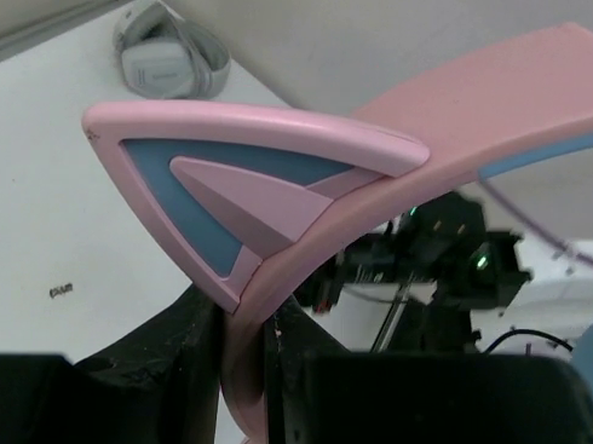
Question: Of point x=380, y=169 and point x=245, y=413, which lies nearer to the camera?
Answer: point x=380, y=169

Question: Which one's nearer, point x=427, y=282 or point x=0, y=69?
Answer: point x=427, y=282

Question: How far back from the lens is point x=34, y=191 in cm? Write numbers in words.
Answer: sixty centimetres

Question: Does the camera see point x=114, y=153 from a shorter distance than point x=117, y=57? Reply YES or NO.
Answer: YES

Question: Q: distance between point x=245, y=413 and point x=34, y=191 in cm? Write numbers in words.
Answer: fifty-eight centimetres

